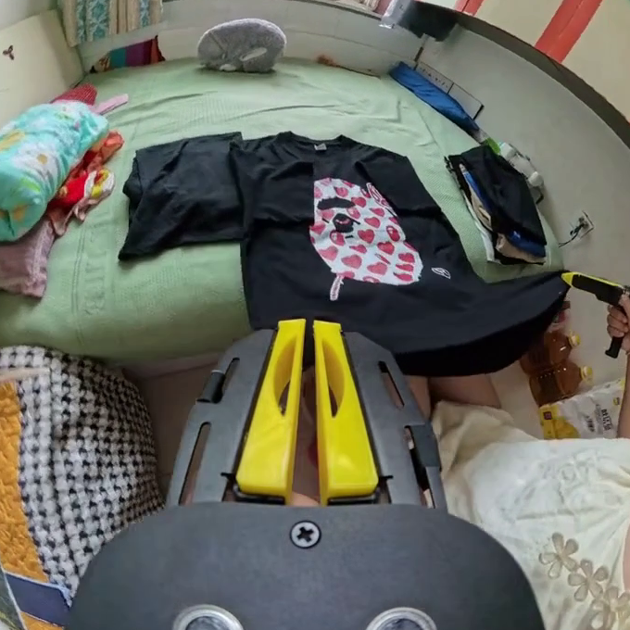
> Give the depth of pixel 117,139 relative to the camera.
I'd say 594mm.
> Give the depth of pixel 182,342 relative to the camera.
I'd say 479mm.
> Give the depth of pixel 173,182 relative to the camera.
I'd say 516mm.
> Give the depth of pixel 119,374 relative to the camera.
I'd say 585mm.
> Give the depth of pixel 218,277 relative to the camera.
I'd say 487mm.
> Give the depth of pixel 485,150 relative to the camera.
I'd say 666mm.
